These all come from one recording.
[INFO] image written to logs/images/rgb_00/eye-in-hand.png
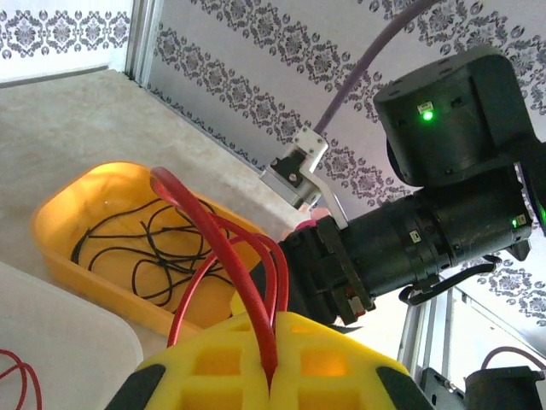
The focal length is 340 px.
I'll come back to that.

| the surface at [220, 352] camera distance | 7 centimeters |
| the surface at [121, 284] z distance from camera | 37 centimeters |
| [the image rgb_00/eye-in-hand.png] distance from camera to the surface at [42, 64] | 55 centimeters |
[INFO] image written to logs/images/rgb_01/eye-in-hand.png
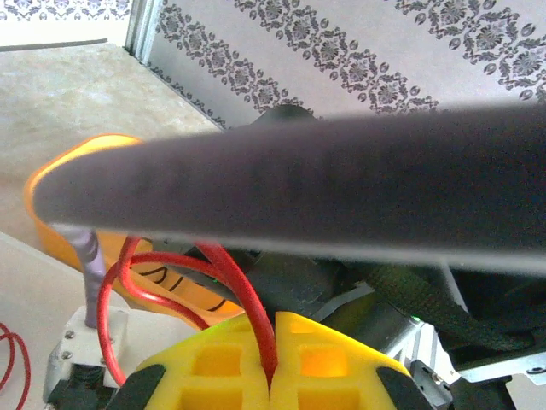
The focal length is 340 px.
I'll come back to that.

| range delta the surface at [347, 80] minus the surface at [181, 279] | 18 centimeters |
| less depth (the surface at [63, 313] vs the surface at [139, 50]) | the surface at [63, 313] |
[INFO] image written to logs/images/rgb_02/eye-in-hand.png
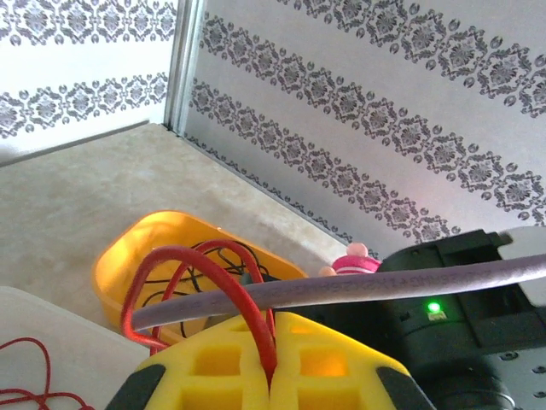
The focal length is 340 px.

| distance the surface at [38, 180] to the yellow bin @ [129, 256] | 22 centimeters |
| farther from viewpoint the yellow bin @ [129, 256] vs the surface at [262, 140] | the surface at [262, 140] |
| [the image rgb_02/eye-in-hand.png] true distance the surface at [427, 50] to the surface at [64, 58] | 55 centimeters |
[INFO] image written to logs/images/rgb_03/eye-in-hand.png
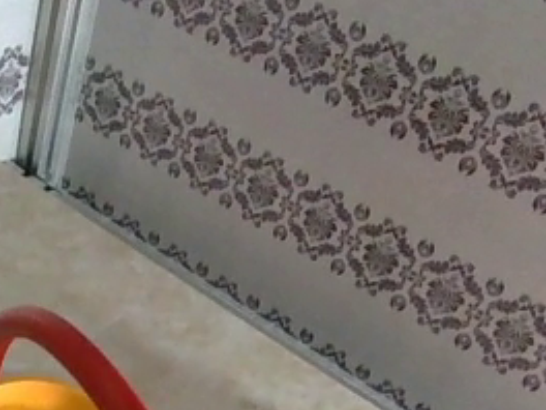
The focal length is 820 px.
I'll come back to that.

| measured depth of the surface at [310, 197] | 70 centimeters |
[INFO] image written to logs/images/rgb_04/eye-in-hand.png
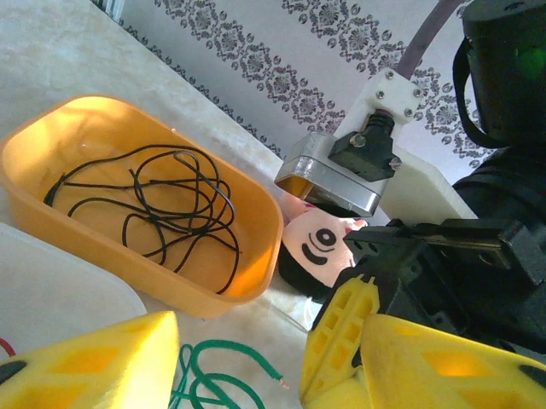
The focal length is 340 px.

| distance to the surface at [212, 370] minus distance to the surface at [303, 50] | -25 centimeters |
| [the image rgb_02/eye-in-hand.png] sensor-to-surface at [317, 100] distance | 61 centimeters |
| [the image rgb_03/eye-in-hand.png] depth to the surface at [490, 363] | 66 centimeters |
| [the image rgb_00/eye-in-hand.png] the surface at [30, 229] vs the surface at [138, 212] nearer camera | the surface at [30, 229] |
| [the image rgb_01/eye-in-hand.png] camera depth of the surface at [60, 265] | 27 centimeters |
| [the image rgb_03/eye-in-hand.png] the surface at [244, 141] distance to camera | 71 centimeters |
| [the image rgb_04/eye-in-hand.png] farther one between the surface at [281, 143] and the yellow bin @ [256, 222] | the surface at [281, 143] |
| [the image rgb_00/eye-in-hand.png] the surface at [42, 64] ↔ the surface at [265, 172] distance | 53 centimeters |
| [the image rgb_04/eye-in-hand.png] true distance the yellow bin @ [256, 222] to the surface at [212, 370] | 16 centimeters |
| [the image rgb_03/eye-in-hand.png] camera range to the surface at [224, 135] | 72 centimeters |
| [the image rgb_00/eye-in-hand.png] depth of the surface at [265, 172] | 25 centimeters |
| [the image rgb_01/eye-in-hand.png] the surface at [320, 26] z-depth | 54 centimeters |
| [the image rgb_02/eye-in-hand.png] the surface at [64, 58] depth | 51 centimeters |
